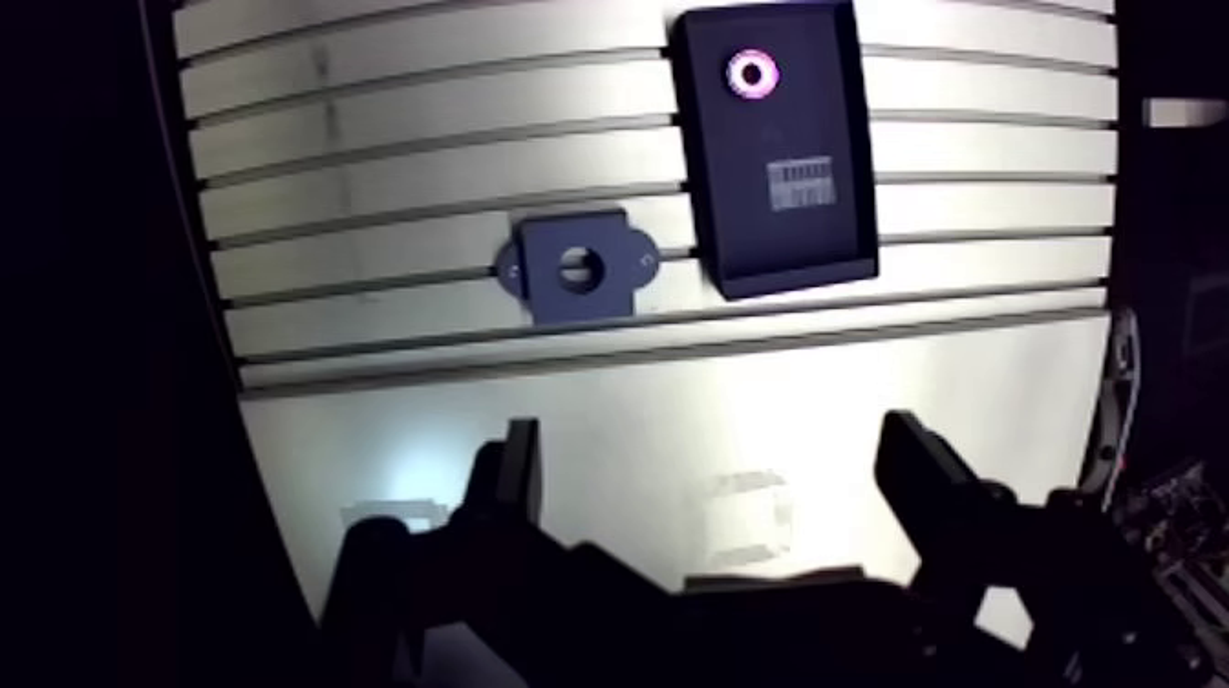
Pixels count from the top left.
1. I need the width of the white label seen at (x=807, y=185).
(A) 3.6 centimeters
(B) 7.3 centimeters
A
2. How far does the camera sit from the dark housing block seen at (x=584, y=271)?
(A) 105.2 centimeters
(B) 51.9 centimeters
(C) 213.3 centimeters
B
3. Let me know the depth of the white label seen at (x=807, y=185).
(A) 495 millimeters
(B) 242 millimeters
A
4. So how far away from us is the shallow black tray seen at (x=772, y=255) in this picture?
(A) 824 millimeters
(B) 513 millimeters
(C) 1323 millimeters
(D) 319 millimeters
B
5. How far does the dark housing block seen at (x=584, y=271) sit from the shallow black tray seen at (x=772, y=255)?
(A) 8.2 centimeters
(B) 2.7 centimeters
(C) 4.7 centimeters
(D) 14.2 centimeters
D
